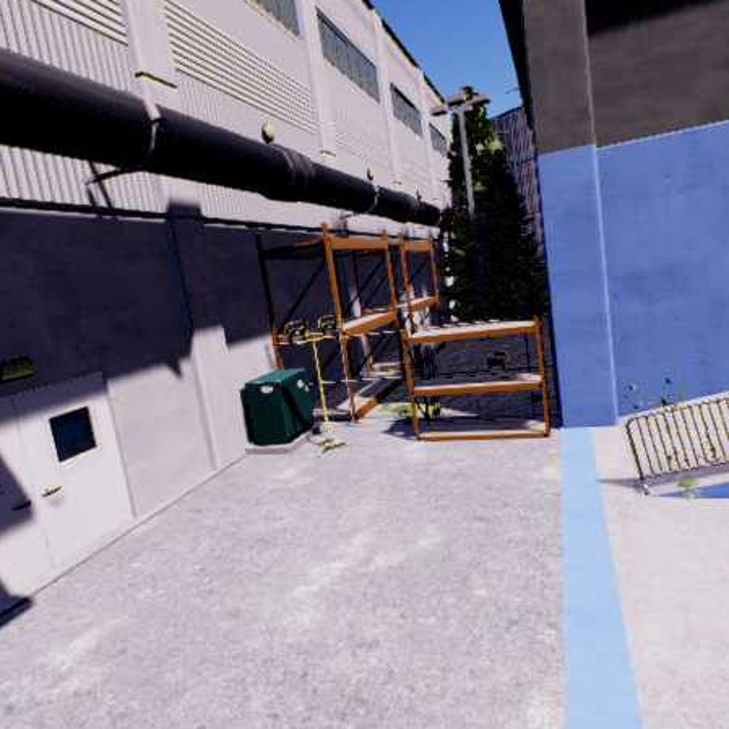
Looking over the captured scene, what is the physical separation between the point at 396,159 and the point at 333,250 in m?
10.4

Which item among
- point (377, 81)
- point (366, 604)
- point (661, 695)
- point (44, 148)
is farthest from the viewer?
point (377, 81)

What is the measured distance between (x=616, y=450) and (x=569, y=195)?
4.45 m

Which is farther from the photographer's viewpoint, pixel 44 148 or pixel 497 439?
pixel 497 439

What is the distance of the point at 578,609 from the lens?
16.2 feet

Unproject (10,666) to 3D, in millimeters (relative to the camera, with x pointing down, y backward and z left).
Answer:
(3109, -5403, 3651)

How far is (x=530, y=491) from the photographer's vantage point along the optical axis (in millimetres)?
7627

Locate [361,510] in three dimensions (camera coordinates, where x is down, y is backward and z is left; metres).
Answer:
(2.18, -7.81, 0.05)

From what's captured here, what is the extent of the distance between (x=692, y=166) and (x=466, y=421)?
6172 millimetres

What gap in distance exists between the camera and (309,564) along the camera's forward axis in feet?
21.4

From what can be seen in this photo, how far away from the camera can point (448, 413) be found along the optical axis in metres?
12.3

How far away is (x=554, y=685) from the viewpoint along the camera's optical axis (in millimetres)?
4175

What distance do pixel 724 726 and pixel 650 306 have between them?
7405 mm

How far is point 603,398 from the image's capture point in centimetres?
961

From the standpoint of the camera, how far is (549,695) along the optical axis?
161 inches

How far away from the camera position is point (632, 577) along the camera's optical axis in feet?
17.3

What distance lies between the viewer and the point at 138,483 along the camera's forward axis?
8.73 m

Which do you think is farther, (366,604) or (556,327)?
(556,327)

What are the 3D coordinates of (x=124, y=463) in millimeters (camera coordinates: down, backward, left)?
(1617, -8523, 3939)

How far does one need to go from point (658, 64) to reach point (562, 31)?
67.5 inches

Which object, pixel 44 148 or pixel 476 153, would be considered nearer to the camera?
pixel 44 148

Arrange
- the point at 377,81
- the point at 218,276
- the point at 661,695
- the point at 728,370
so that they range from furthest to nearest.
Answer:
the point at 377,81
the point at 218,276
the point at 728,370
the point at 661,695

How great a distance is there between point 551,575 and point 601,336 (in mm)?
5237
